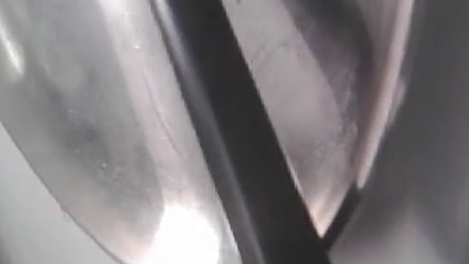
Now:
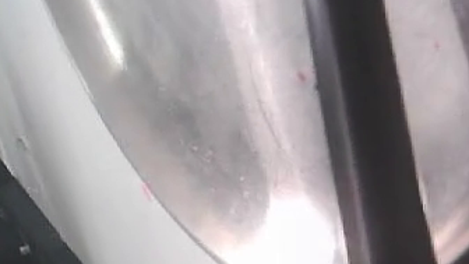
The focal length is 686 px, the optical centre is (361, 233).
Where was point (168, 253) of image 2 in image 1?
out of view
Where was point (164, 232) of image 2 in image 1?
[84, 253]
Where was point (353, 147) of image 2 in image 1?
[216, 136]
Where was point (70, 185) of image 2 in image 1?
out of view
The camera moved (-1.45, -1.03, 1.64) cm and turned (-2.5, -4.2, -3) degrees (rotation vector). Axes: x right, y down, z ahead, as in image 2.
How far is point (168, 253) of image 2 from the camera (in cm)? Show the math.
Same point in image 1: out of view, so can't triangulate
Depth by eye ≈ 31.5 cm
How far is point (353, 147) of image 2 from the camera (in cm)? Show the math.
Same point in image 1: (216, 136)
Lens distortion: small
Without the rotation = (216, 136) rotated by (2.5, 4.2, 3) degrees = (273, 101)
Disparity in x = 273 − 353 = -80 px
Pixels from centre = 273 − 361 = -88 px
Depth = (focal length × move right − pixels from centre × move ahead) ÷ disparity = (686 × (-1.45) − (-88) × 1.64) ÷ (-80) = (-994.7 − (-144.32)) ÷ (-80) = -850.38 ÷ (-80) = 10.6 cm
